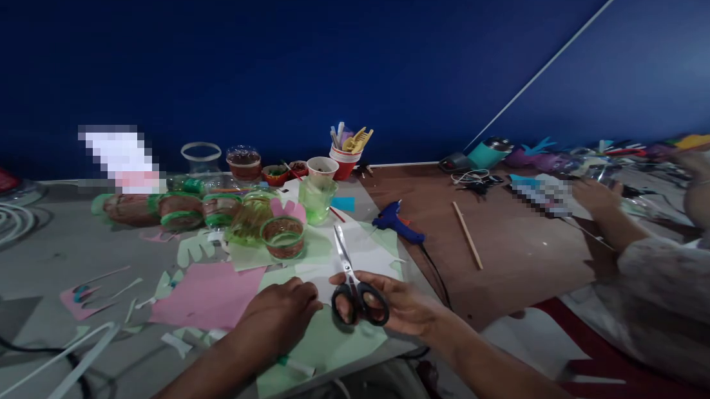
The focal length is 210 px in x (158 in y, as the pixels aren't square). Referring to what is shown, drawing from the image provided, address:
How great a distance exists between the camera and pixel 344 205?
0.475 meters

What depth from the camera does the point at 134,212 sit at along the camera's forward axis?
30.5 cm

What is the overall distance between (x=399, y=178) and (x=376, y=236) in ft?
0.877

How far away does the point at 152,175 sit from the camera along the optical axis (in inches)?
13.85

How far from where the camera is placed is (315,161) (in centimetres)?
48.7

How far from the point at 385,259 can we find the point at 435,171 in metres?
0.437

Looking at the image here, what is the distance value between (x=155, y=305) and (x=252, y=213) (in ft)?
0.653

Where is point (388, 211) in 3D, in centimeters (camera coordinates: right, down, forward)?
(7.3, 3.3, 46.6)

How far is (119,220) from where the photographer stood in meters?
0.301

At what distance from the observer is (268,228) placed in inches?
12.48

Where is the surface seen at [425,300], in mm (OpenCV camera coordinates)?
(79, 152, 250)

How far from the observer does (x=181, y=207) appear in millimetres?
332

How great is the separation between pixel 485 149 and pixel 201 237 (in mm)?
796

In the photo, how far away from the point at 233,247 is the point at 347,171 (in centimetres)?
33.8

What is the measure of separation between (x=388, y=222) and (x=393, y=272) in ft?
0.409

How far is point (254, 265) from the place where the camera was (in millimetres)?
320

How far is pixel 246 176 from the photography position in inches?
16.59

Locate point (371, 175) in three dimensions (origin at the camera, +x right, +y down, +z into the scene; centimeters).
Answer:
(4.5, -8.9, 57.6)
